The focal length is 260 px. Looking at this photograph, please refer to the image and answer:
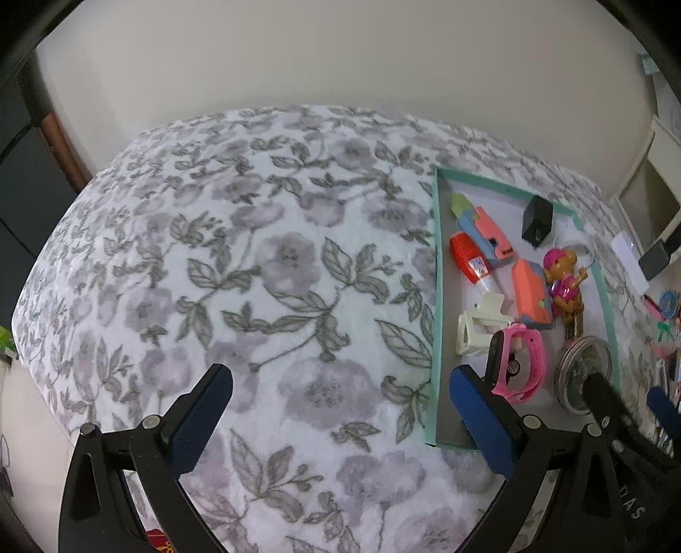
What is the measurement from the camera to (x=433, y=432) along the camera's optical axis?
0.151 meters

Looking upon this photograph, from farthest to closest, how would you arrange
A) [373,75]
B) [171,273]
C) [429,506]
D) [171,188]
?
1. [373,75]
2. [171,188]
3. [171,273]
4. [429,506]

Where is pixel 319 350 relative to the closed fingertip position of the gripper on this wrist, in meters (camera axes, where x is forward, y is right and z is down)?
(0.077, -0.016, 0.012)

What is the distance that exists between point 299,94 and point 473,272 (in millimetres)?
508

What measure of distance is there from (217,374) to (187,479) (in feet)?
0.517

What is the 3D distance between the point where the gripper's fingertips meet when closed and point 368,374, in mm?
76

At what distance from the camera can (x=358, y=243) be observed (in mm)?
258

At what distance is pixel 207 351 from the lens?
20.7cm

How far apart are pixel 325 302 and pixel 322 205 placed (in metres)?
0.123

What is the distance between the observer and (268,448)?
6.64 inches

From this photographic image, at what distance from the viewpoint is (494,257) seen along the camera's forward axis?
221mm

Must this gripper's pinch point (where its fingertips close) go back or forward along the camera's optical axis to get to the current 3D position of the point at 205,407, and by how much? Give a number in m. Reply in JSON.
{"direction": "back", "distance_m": 0.049}

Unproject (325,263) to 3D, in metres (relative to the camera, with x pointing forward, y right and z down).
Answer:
(0.247, -0.013, -0.027)

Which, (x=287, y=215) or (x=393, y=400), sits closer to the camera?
(x=393, y=400)

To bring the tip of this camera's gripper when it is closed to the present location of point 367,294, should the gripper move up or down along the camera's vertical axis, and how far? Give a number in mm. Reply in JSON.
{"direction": "up", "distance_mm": 33}

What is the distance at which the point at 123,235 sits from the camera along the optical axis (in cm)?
28.9

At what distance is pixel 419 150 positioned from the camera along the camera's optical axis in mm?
337

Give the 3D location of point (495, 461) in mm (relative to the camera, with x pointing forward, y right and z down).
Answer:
(61, 51, 56)

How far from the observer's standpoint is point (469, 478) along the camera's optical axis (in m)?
0.148

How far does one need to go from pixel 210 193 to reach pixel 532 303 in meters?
0.402

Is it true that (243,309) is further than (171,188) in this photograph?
No

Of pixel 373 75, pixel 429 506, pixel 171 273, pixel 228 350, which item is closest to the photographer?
pixel 429 506

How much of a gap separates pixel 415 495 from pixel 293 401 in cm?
12.2

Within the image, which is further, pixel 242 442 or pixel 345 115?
pixel 345 115

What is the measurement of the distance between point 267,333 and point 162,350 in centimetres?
11.3

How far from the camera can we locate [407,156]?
1.081 ft

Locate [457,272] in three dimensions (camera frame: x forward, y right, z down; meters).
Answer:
(0.235, 0.114, -0.019)
